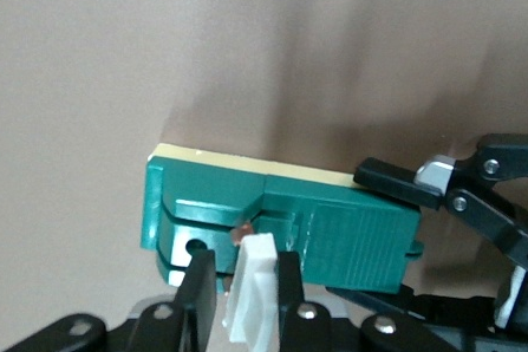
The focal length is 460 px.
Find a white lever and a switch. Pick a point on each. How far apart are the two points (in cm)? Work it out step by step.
White lever: pixel (253, 291), depth ≈ 14.9 cm
Switch: pixel (298, 233), depth ≈ 19.2 cm
Offset across the image ≈ 1.9 cm
Depth offset = 19.2 - 14.9 = 4.3 cm
Straight-line distance = √(offset across the image² + depth offset²) = √(1.9² + 4.3²) = 4.7 cm
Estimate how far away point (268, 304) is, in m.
0.143
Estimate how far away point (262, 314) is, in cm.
14.2
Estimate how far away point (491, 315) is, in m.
0.189
